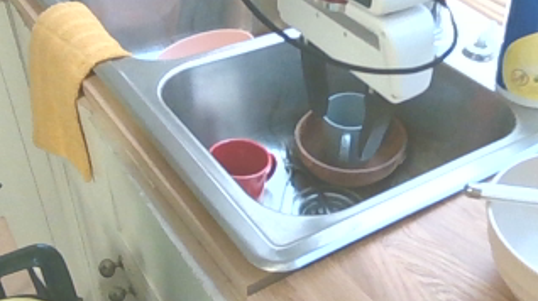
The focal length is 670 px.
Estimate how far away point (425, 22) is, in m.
0.53
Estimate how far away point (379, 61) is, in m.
0.56
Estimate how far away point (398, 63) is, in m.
0.53
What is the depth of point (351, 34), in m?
0.58
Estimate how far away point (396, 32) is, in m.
0.52
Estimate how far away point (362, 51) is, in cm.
57.6
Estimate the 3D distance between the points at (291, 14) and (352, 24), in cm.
10.3
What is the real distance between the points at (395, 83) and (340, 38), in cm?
8.1
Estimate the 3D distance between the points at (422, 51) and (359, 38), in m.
0.06
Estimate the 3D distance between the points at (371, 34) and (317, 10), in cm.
8.0
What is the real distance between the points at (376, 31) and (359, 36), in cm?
2.3
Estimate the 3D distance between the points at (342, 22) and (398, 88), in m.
0.09
